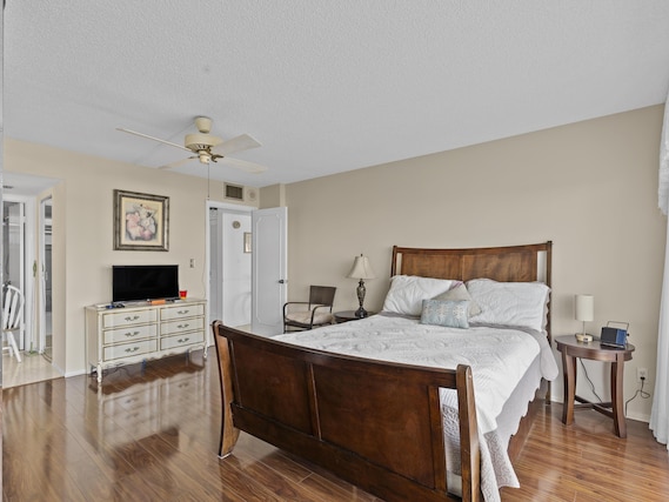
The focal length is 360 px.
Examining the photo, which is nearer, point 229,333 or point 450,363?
point 450,363

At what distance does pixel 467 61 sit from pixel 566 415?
110 inches

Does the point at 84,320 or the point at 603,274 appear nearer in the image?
the point at 603,274

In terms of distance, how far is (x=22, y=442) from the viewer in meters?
2.64

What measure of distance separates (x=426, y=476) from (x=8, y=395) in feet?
13.2

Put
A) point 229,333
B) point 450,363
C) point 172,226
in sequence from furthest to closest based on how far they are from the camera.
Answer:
1. point 172,226
2. point 229,333
3. point 450,363

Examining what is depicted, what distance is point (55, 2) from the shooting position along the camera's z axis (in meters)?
1.81

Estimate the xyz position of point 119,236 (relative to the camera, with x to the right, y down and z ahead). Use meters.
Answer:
(-2.66, -0.18, 4.61)

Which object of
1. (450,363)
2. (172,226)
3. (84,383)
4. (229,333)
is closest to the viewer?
(450,363)

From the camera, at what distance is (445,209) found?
13.3 feet

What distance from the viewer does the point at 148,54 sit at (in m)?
2.23

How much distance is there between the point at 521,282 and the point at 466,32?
7.56ft

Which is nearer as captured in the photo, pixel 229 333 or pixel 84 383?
pixel 229 333

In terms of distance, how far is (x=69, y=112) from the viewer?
3.12 meters

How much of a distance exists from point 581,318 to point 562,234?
797 millimetres

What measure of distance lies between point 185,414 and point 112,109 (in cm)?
260

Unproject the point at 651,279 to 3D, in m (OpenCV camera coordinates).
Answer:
(2.57, 0.23, 2.81)

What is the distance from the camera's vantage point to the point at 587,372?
309 cm

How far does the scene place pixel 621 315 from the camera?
294cm

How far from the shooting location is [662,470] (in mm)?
2159

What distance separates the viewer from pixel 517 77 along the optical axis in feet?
7.95

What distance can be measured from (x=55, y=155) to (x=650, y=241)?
19.2 ft

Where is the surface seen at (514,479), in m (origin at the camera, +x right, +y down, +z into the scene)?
(0.78, 0.99, 1.54)
